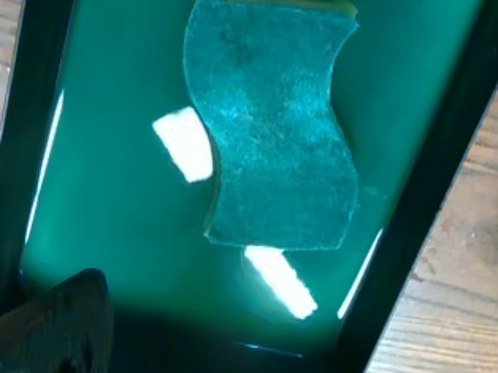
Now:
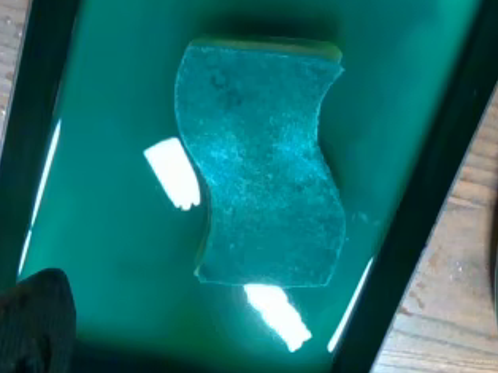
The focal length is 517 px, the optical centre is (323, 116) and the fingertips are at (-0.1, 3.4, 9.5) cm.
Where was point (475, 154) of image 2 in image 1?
[491, 118]
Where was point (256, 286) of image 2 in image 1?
[265, 249]
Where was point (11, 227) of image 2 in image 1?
[18, 190]
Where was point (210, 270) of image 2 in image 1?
[220, 232]
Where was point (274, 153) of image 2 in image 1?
[285, 112]
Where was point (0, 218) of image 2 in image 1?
[7, 180]
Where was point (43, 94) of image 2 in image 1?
[48, 51]
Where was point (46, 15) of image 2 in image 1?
out of view
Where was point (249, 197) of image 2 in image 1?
[260, 157]
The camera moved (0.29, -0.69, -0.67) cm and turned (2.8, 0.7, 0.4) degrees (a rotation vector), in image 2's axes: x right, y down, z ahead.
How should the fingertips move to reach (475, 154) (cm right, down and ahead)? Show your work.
Match in image 1: (491, 118)
Lens distortion: small
With the camera's turn undone = (491, 118) rotated by (-2.8, -0.7, -0.4) degrees = (484, 142)
Disparity in y = 142 - 154 = -12 px
Pixels from centre = 142 - 116 = 26 px
Depth = (focal length × move down - pixels from centre × move ahead) / disparity = (517 × (-0.69) - 26 × (-0.67)) / (-12) = (-356.73 - (-17.42)) / (-12) = -339.31 / (-12) = 28.3 cm
Right of the camera = (x - centre x) × depth / focal length = (475 - 323) × 28.3 / 517 = 8.3 cm
Down from the camera = (y - centre y) × depth / focal length = (154 - 116) × 28.3 / 517 = 2.1 cm
From the fingertips = (right, down, depth) - fingertips = (8.3, 2.1, 28.3) - (-0.1, 3.4, 9.5) = (8.4, -1.3, 18.8) cm
Between the fingers? no
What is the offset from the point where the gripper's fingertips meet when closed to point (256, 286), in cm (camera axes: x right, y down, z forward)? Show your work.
Match in image 1: (265, 249)
Lens distortion: small
With the camera's turn undone = (265, 249) rotated by (-2.8, -0.7, -0.4) degrees = (259, 277)
Disparity in y = 277 - 286 = -9 px, too small to triangulate
Depth by eye ≈ 27.6 cm
Right of the camera = (x - centre x) × depth / focal length = (256 - 323) × 27.6 / 517 = -3.6 cm
Down from the camera = (y - centre y) × depth / focal length = (286 - 116) × 27.6 / 517 = 9.1 cm
From the fingertips = (right, down, depth) - fingertips = (-3.6, 9.1, 27.6) - (-0.1, 3.4, 9.5) = (-3.5, 5.7, 18.1) cm
Between the fingers? no
